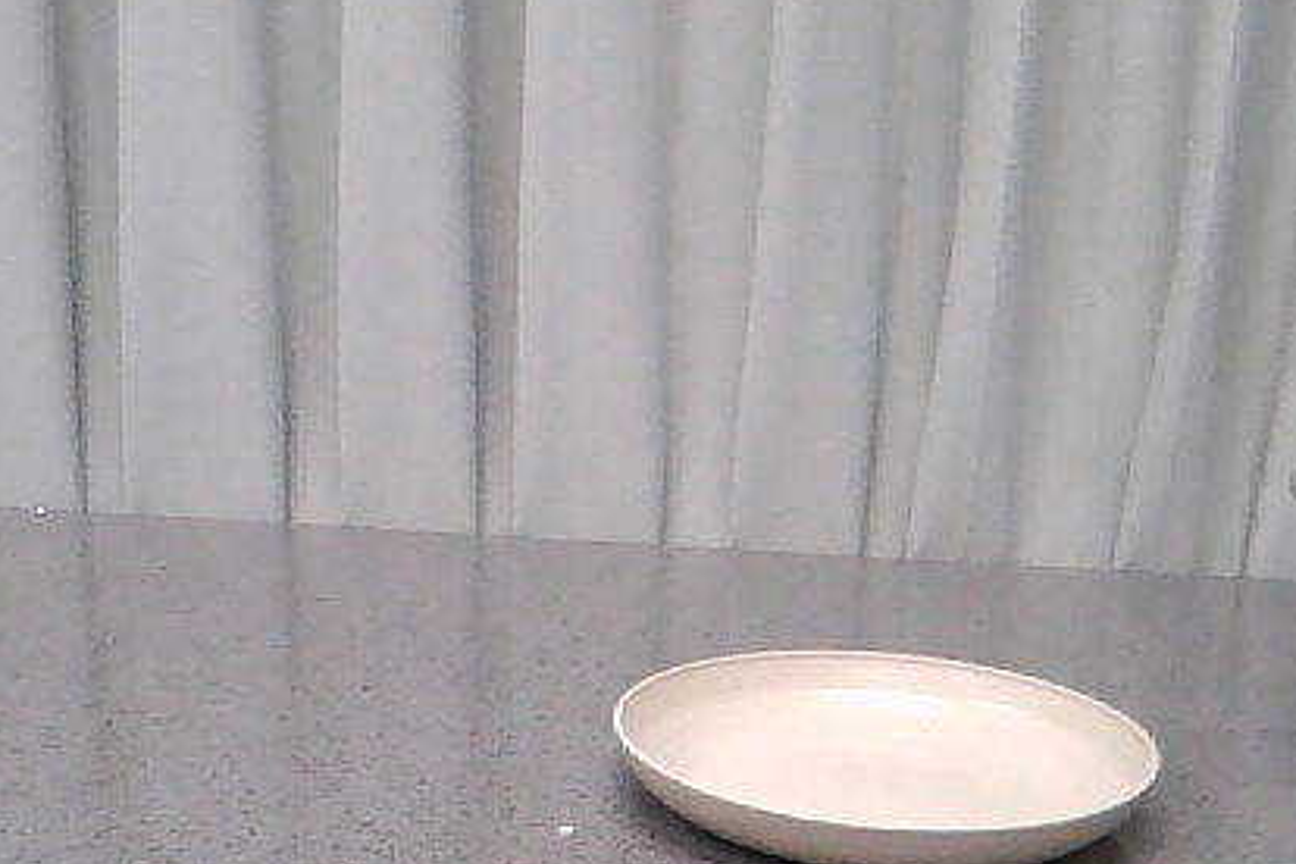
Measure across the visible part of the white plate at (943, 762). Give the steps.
Actual size ≈ 18.9 cm
Edge pixels: (630, 762), (1156, 762)
Size in pixels = 1156 − 630 = 526 px
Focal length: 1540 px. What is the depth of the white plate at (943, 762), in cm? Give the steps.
Distance from the camera = focal length × actual size / size in pixels = 1540 × 18.9 / 526 = 55.3 cm
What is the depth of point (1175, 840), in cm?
54.8
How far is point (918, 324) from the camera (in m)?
0.97
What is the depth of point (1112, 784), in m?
0.56
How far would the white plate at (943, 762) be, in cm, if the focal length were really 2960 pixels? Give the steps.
Distance from the camera = focal length × actual size / size in pixels = 2960 × 18.9 / 526 = 106.4 cm
